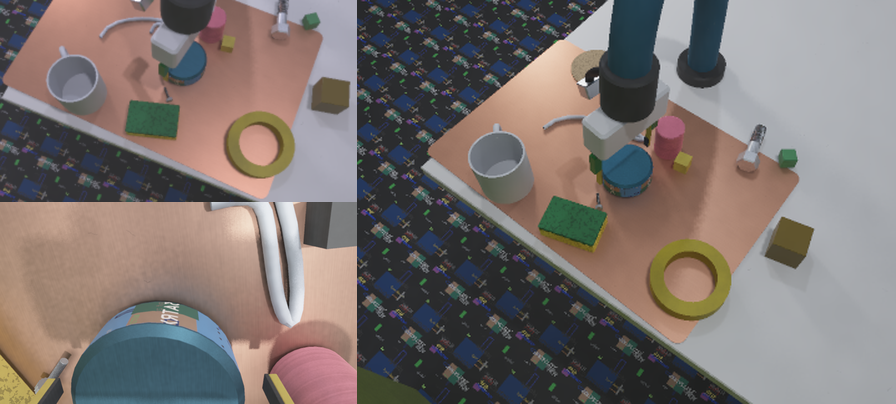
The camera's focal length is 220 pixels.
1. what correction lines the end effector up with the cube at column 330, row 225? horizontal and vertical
6.9 cm to the right / 7.4 cm up.
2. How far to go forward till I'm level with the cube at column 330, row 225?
Roughly 0.6 cm.
